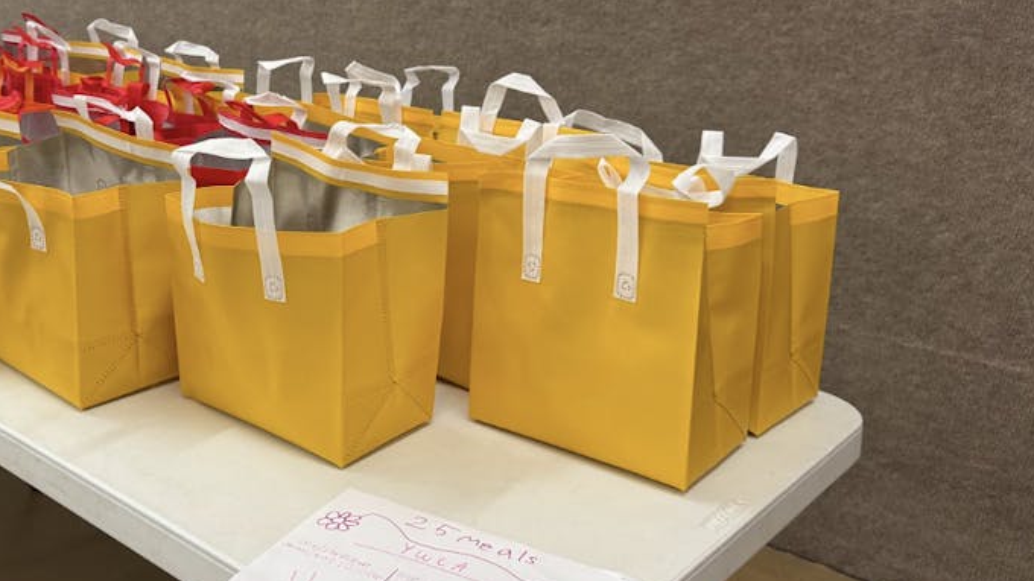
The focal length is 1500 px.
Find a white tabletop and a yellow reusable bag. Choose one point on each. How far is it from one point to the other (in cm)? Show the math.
White tabletop: at (275, 485), depth: about 154.5 cm
Yellow reusable bag: at (613, 314), depth: about 152.2 cm
Gap in the image plane: about 38.6 cm
Depth gap = 154.5 - 152.2 = 2.3 cm
Total distance = sqrt(gap in the image plane^2 + depth gap^2) = sqrt(38.6^2 + 2.3^2) = 38.7 cm
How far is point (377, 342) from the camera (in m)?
1.58
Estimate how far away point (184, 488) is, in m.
1.54
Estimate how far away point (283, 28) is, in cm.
321.7
